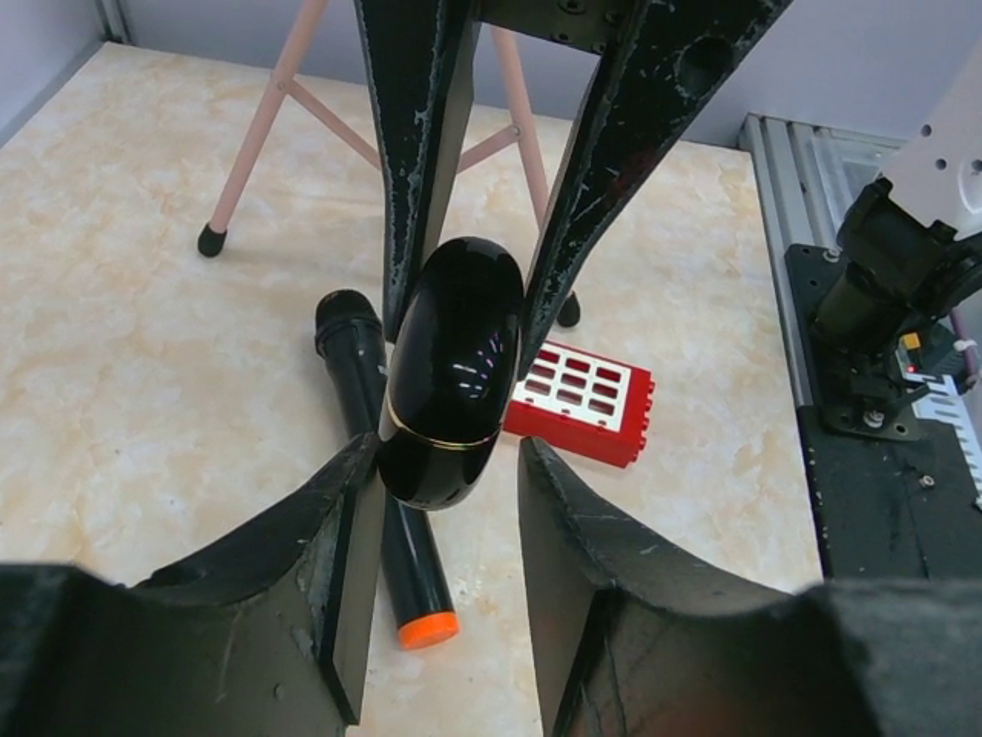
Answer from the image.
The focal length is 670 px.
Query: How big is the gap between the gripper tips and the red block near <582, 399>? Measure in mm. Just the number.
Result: 306
